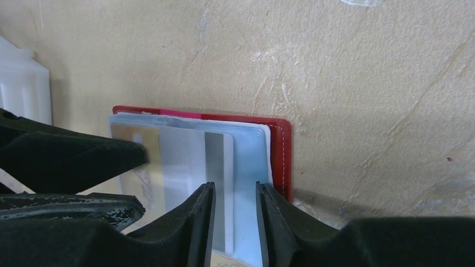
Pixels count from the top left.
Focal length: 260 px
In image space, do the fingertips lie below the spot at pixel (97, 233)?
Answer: No.
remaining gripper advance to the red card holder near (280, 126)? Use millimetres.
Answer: 23 millimetres.
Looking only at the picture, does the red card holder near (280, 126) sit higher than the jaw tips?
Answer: Yes.
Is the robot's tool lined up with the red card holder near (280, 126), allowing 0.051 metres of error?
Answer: Yes.
